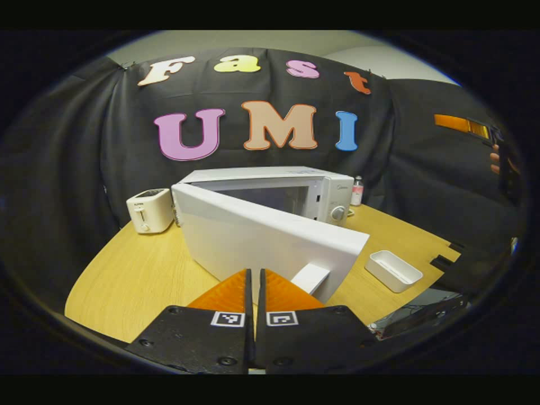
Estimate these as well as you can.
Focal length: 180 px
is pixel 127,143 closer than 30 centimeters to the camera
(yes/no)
no
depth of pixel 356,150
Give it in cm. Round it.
89 centimeters
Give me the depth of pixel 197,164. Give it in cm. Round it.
72 centimeters
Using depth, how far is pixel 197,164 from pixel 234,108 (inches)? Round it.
13 inches
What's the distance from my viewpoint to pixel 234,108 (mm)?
660 millimeters
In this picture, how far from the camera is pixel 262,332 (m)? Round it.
0.06 meters
